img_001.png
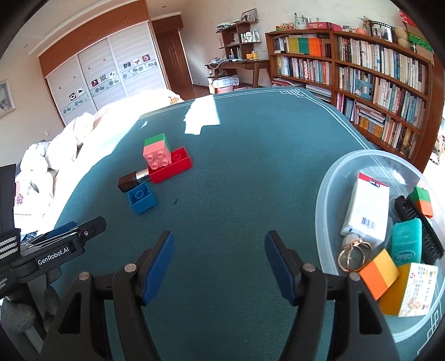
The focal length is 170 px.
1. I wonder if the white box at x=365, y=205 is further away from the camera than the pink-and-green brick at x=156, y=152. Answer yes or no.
No.
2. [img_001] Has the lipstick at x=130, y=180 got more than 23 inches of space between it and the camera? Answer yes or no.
No.
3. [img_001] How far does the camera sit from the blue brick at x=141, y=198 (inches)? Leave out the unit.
8.0
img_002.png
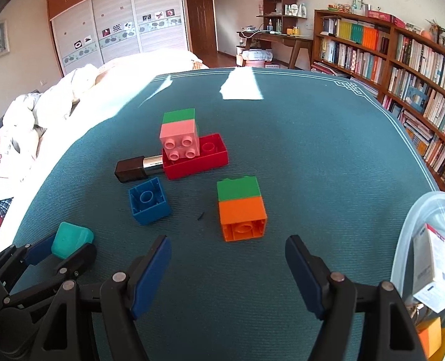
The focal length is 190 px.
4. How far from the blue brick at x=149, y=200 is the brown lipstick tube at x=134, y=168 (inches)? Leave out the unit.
1.8
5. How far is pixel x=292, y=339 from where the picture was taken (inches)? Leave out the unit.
3.5
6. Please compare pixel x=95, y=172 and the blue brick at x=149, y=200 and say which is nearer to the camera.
blue brick at x=149, y=200
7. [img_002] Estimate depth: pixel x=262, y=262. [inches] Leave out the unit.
5.2
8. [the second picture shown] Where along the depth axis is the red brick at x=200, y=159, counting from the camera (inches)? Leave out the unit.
7.2
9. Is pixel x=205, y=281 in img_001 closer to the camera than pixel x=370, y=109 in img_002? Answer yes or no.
Yes.
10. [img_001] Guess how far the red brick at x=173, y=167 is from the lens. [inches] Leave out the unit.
9.3
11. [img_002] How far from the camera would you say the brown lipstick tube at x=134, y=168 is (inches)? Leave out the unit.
7.3
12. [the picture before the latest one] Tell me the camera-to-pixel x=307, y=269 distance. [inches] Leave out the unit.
2.7
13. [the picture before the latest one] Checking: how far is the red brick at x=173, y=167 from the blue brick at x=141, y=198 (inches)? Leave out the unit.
2.6
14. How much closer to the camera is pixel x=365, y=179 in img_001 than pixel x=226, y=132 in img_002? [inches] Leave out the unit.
3.9
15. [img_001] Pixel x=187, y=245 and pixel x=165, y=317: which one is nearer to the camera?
pixel x=165, y=317
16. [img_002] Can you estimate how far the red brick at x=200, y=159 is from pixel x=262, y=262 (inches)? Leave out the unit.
4.3
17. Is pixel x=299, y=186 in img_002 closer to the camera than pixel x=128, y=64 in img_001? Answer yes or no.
Yes.
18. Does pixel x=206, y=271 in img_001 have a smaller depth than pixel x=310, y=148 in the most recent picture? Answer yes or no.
Yes.
